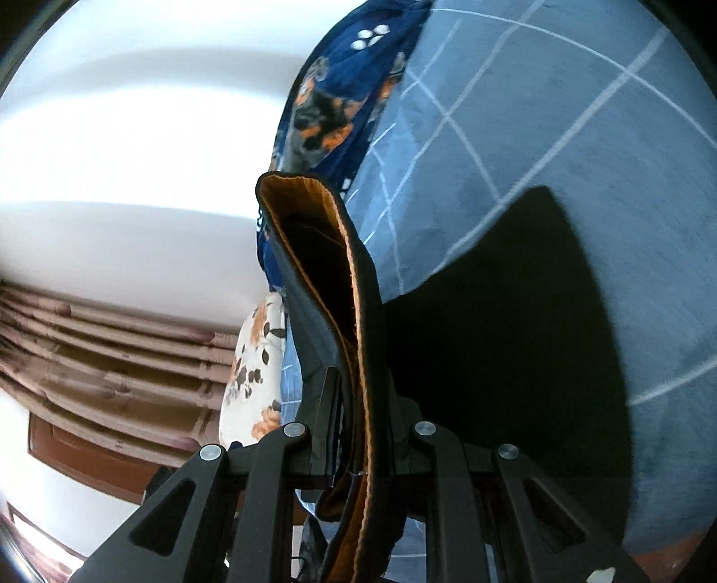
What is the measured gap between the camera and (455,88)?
7.50 inches

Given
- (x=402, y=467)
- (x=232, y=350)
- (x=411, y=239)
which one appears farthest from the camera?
(x=232, y=350)

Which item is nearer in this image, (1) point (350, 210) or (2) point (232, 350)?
(1) point (350, 210)

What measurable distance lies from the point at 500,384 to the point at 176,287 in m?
1.247

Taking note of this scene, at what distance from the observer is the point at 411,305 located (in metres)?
0.223

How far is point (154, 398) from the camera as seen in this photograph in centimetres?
102.9

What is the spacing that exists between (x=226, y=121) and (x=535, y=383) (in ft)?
2.387

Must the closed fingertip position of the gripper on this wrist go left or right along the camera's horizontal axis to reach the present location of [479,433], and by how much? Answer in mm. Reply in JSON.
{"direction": "right", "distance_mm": 67}

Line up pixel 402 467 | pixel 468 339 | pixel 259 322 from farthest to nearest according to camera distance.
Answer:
pixel 259 322 > pixel 468 339 > pixel 402 467

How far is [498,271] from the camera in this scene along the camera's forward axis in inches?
5.59

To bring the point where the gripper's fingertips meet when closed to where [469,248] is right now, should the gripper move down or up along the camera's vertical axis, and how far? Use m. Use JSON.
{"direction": "up", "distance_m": 0.074}

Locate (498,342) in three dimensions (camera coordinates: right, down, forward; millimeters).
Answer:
(76, 20, 135)

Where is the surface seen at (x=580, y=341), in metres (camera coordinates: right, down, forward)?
(0.094, 0.015, 0.088)

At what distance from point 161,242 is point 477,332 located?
3.393 ft

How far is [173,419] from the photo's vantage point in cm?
102.5

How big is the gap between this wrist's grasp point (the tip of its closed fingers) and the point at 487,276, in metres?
0.094

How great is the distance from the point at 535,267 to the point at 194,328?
1.470 m

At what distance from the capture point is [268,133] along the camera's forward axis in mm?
543

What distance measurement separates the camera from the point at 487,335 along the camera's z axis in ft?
0.469

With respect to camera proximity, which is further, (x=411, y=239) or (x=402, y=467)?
(x=411, y=239)

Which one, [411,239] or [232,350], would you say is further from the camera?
[232,350]

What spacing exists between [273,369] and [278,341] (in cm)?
9.6

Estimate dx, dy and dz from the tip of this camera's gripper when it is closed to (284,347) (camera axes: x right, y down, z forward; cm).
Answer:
(-24.8, 10.4, 77.3)

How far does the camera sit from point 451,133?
198 mm

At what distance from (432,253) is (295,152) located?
0.368 m

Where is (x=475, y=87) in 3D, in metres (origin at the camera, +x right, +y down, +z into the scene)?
(0.100, -0.184, 0.163)

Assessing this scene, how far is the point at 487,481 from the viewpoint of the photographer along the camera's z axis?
0.060m
